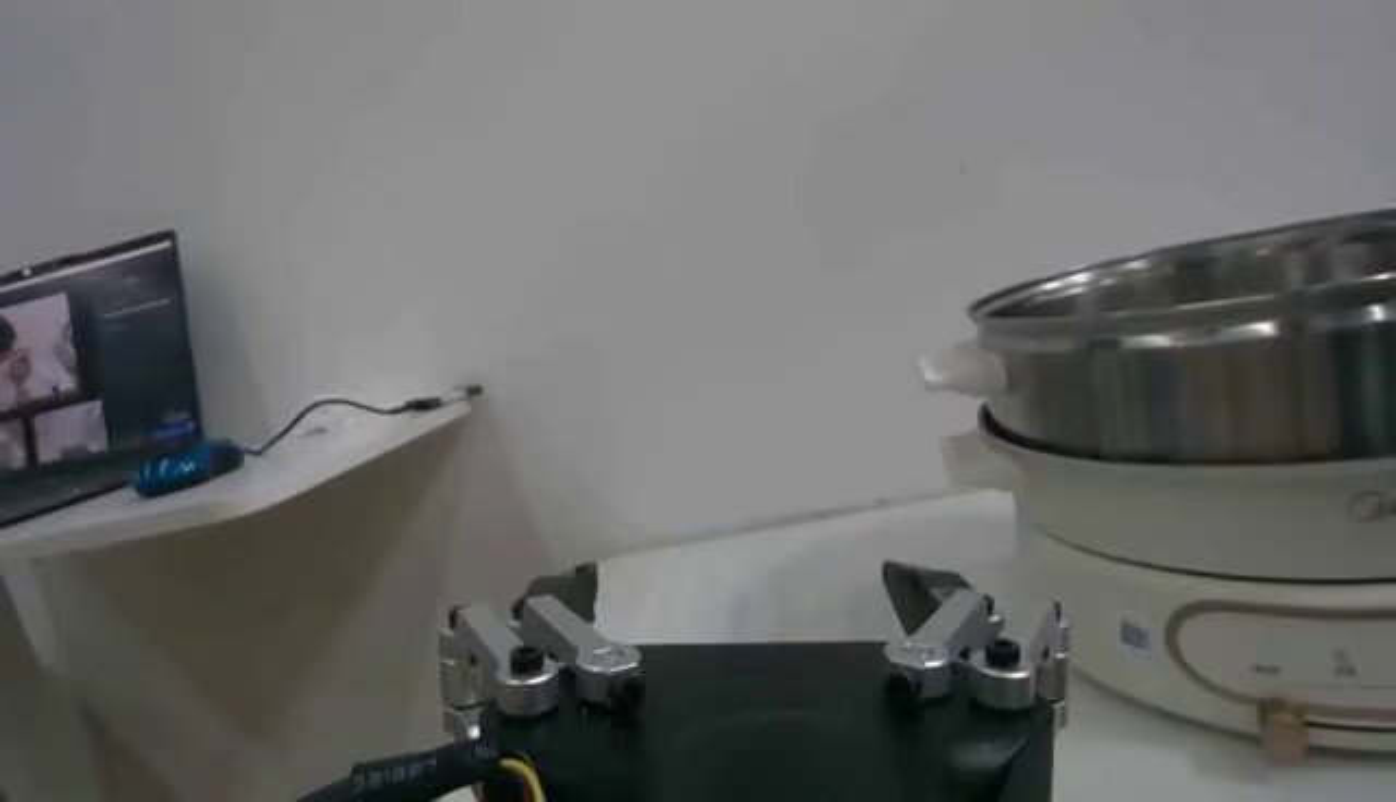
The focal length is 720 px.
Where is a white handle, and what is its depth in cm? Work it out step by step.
Position in the image: (963, 371)
Endpoints: (926, 381), (1000, 362)
Apparent size = √((1000 - 926)² + (381 - 362)²) = 76 px
Actual size ≈ 4.2 cm
Depth = focal length × actual size / apparent size = 720 × 4.2 / 76 = 39.8 cm
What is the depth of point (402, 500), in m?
0.84
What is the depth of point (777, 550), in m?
0.72
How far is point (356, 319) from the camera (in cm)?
80.6
